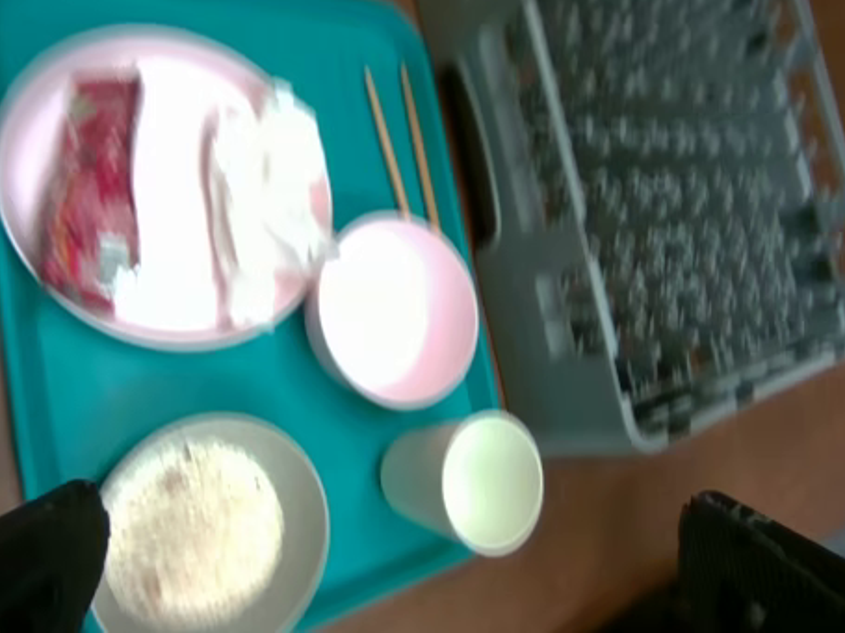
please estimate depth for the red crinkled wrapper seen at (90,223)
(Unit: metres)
0.313 metres
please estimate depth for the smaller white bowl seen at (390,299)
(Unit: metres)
0.420 metres
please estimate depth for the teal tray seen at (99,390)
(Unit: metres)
0.320 metres
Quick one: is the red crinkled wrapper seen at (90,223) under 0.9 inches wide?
nope
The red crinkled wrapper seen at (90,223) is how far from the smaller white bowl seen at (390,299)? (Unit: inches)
7.6 inches
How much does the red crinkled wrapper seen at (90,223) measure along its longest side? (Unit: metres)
0.126 metres
